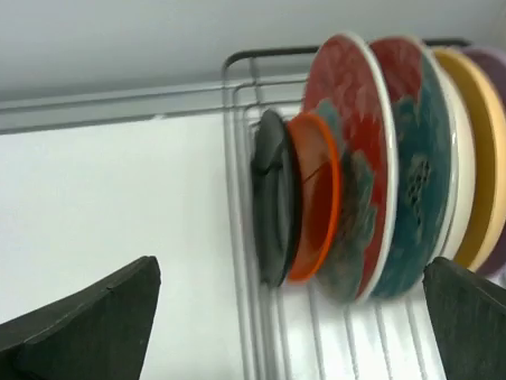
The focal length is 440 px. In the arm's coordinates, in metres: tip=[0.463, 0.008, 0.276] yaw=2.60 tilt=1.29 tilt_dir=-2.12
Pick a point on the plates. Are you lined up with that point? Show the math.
Plates: at (382, 169)
Where the gripper would land if lowered vertically: (294, 357)
Offset right in the image ~ 0.059 m
Offset up in the image ~ 0.098 m
Image right, in the arm's axes = (cos(yaw), sin(yaw)) = (cos(2.60), sin(2.60)) = (-0.857, 0.516)
Image up, in the arm's axes = (-sin(yaw), cos(yaw)) = (-0.516, -0.857)
Move = offset right * image right + offset up * image up = 0.059 * (-0.857, 0.516) + 0.098 * (-0.516, -0.857) = (-0.101, -0.054) m
Goal = tip + move = (0.463, 0.008) + (-0.101, -0.054) = (0.362, -0.046) m
Distance to move = sqrt((-0.101)**2 + (-0.054)**2) = 0.115 m
Lined up (within 0.02 m)? 0.115 >= 0.02, so no
